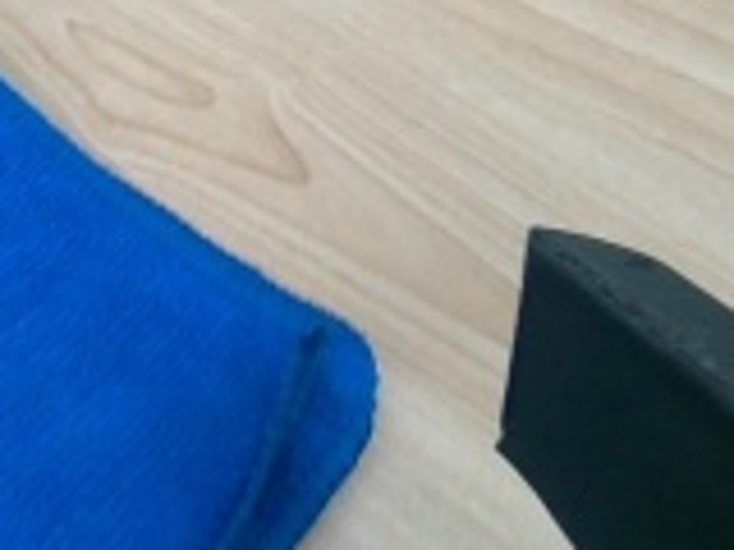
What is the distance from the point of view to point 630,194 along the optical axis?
20.7 cm

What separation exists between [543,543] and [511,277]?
4.8 centimetres

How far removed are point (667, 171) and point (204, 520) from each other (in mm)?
116

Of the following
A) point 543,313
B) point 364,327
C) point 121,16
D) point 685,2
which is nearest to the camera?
point 543,313

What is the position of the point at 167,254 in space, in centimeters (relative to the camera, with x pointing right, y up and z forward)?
(-3.5, 0.4, 17.1)

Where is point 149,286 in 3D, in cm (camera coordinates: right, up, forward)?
(-3.7, -0.2, 16.8)

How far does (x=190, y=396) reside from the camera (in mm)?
162

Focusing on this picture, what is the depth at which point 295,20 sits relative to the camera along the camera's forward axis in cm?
21.4

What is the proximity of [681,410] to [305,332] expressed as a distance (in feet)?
0.303

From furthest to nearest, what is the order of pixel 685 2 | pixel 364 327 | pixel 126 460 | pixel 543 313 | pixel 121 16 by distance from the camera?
pixel 685 2 > pixel 121 16 > pixel 364 327 > pixel 126 460 > pixel 543 313

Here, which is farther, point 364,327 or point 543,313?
point 364,327

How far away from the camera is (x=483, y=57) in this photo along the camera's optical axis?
21.8 centimetres

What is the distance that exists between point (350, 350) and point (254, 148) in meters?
0.049

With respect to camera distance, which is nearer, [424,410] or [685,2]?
[424,410]

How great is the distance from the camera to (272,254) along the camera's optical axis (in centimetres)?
18.5

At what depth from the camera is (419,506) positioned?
0.550 feet

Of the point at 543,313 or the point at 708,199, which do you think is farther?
the point at 708,199

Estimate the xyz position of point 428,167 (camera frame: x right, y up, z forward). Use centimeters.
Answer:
(1.1, 2.1, 20.1)

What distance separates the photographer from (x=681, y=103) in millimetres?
222

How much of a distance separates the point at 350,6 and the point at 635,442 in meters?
0.150

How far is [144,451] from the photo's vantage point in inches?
6.20

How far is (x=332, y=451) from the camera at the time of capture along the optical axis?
0.162 m
